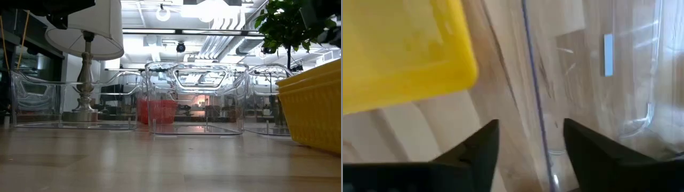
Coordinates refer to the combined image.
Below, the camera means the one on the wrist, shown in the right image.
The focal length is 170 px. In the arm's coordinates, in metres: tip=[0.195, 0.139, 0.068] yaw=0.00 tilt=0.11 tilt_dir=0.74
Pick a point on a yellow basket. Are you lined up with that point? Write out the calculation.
Yellow basket: at (402, 53)
Going straight down, the gripper lands at: (518, 92)
Offset right in the image: about -0.114 m
Offset up in the image: about 0.042 m
Image right, in the arm's axes = (cos(yaw), sin(yaw)) = (cos(0.00), sin(0.00)) = (1.000, 0.000)
Image up, in the arm's axes = (-sin(yaw), cos(yaw)) = (0.000, 1.000)
Move = offset right * image right + offset up * image up = -0.114 * (1.000, 0.000) + 0.042 * (0.000, 1.000) = (-0.114, 0.042) m
Goal = tip + move = (0.195, 0.139) + (-0.114, 0.042) = (0.081, 0.181) m
Distance to move = sqrt((-0.114)^2 + 0.042^2) = 0.121 m
Lined up (within 0.02 m)? 0.121 >= 0.02, so no
